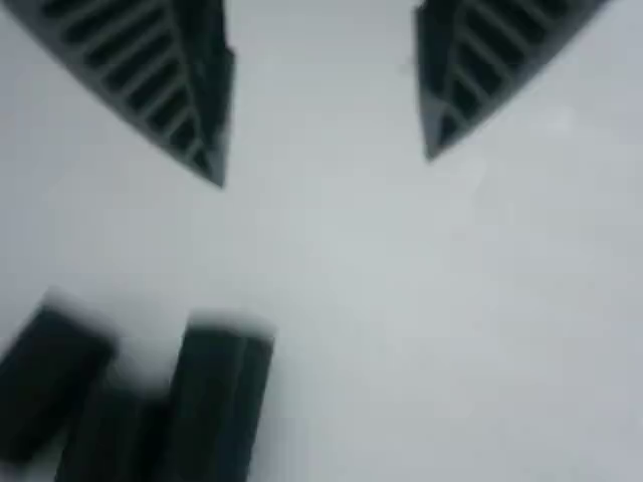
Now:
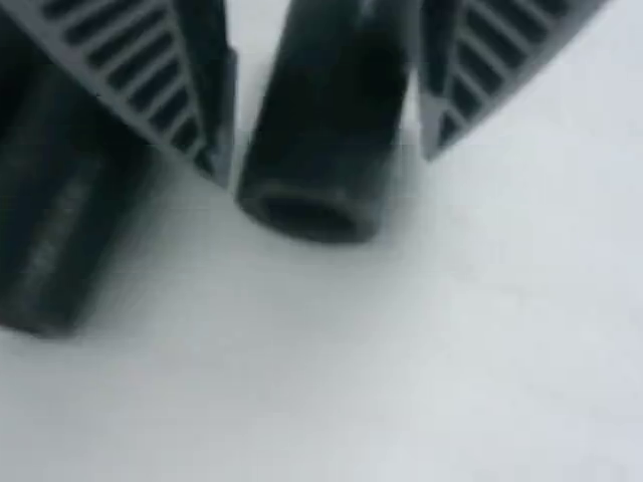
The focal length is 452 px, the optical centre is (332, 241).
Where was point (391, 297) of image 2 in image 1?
[440, 176]
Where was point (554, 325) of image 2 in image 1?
[559, 195]
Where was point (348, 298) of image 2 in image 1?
[408, 178]
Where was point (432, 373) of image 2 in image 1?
[471, 235]
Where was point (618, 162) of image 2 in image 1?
[598, 70]
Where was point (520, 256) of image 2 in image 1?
[533, 142]
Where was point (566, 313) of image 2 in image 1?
[568, 185]
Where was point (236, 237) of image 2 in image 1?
[329, 134]
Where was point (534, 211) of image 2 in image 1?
[541, 108]
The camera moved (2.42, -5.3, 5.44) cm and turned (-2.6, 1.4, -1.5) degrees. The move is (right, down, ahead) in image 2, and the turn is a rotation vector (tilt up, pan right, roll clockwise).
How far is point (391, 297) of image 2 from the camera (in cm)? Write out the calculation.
Same point in image 1: (440, 176)
Lens distortion: small
With the camera's turn undone = (440, 176) rotated by (2.6, -1.4, 1.5) degrees = (431, 158)
Parallax in y = 158 − 297 = -139 px
Pixels from centre = 158 − 241 = -83 px
Depth = (focal length × move down − pixels from centre × move ahead) ÷ parallax = (452 × (-5.3) − (-83) × 5.44) ÷ (-139) = (-2395.6 − (-451.52)) ÷ (-139) = -1944.08 ÷ (-139) = 14.0 cm
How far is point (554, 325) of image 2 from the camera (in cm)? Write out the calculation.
Same point in image 1: (559, 195)
Lens distortion: small
With the camera's turn undone = (559, 195) rotated by (2.6, -1.4, 1.5) degrees = (548, 181)
Parallax in y = 181 − 325 = -144 px
Pixels from centre = 181 − 241 = -60 px
Depth = (focal length × move down − pixels from centre × move ahead) ÷ parallax = (452 × (-5.3) − (-60) × 5.44) ÷ (-144) = (-2395.6 − (-326.4)) ÷ (-144) = -2069.2 ÷ (-144) = 14.4 cm
